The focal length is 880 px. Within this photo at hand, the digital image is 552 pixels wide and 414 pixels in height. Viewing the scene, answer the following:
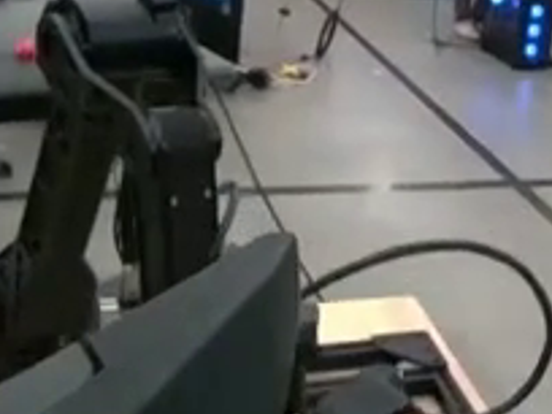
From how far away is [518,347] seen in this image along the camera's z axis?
2.509 metres

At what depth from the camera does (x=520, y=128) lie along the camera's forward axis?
4094mm

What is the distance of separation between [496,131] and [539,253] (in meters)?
1.152

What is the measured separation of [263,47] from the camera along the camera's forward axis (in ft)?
15.671

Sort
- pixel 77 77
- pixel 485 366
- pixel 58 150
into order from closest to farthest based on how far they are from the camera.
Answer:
pixel 77 77 → pixel 58 150 → pixel 485 366

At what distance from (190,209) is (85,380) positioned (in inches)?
18.37

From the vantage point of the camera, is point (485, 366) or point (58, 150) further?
point (485, 366)

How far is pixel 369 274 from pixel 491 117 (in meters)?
1.697

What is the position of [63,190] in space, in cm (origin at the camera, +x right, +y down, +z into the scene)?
(-13.9, -1.3, 63.3)

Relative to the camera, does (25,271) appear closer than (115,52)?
No

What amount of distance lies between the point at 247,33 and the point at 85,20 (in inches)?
178.02

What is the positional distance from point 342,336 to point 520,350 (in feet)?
5.586

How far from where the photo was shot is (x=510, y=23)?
16.589 feet

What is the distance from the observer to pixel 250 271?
97 mm

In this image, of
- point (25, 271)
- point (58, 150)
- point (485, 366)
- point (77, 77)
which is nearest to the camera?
point (77, 77)

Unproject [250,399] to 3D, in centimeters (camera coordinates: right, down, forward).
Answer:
(-0.2, 1.9, 9.2)

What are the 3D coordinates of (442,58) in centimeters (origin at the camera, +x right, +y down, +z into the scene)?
(97.7, -87.2, 504.2)

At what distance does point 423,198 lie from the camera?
3.358 m

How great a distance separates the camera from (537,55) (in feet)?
16.457

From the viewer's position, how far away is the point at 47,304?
706 millimetres

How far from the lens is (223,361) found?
85 millimetres
